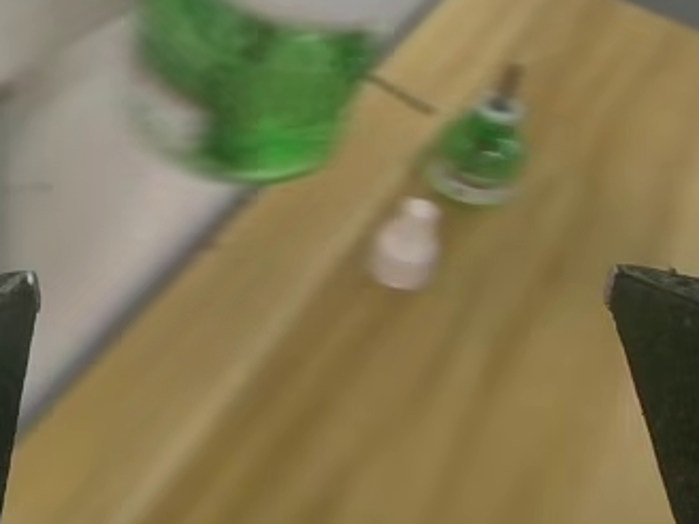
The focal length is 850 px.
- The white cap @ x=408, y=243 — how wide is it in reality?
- My estimate is 0.027 m.
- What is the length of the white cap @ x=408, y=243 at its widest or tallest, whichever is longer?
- 0.042 m or so.
